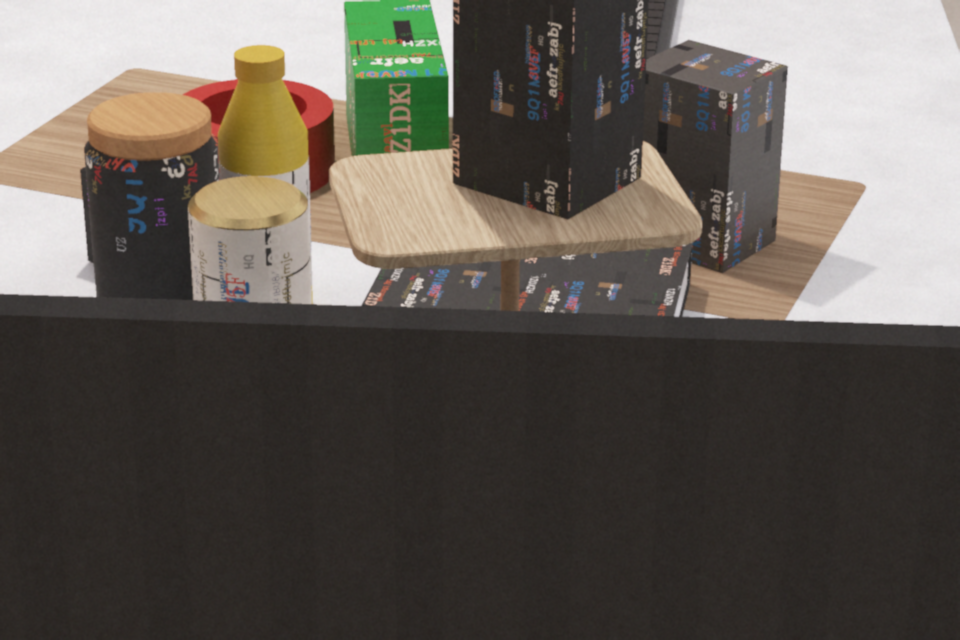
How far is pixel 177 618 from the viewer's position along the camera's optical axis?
1.015m

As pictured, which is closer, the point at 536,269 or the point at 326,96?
the point at 536,269

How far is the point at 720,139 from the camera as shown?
1.375m

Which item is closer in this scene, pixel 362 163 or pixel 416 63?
pixel 362 163

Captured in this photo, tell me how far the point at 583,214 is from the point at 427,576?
22.0 centimetres

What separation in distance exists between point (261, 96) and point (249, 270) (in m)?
0.138

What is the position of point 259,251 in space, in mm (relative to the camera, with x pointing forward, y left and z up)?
(1199, 119, 37)

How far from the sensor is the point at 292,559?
3.270ft

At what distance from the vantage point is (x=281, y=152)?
1.300 metres

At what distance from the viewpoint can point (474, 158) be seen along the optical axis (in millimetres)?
1131

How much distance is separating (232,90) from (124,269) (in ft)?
1.060

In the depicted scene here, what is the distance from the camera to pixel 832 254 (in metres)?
1.440

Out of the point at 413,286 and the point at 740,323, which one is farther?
the point at 413,286

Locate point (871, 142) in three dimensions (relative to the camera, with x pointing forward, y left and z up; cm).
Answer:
(160.9, -28.5, 12.9)

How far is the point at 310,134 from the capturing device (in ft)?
4.932

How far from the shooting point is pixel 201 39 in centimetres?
179.4

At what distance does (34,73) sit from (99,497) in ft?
2.638

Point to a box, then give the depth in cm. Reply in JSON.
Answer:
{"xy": [720, 143], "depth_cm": 137.6}
